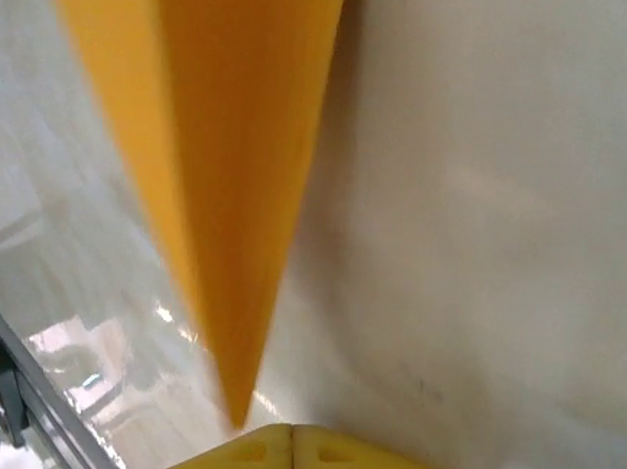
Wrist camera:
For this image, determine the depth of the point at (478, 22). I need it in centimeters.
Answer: The depth is 5.2 cm.
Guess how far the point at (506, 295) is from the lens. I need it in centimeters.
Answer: Estimated at 6.0 cm.
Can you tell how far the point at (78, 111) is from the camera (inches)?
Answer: Estimated at 4.7 in.
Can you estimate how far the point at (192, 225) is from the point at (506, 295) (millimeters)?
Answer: 34 mm
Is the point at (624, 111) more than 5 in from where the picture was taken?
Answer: no
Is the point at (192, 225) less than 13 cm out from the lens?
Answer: yes
